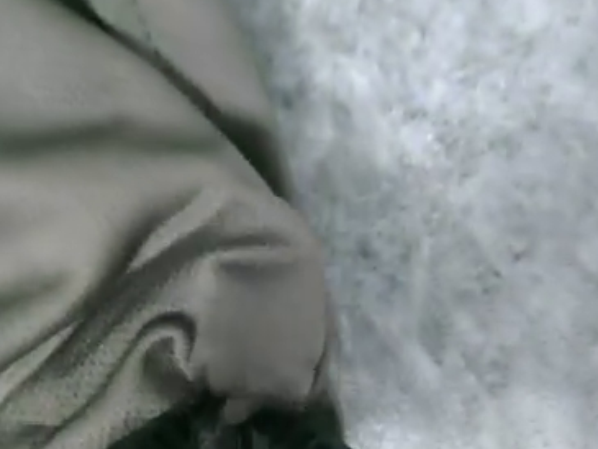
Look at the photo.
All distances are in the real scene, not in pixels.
how far is it point (131, 95) to point (479, 376)

8 centimeters.

How far does point (407, 390) lie from the point of view of this shot?

14 centimeters.

Give me the depth of point (366, 118).

13 centimeters.

Which object lies further away from the lens, point (131, 95) or point (479, 376)?

Point (479, 376).

Can you tell how far point (12, 259) is from the camera?

12 centimeters.

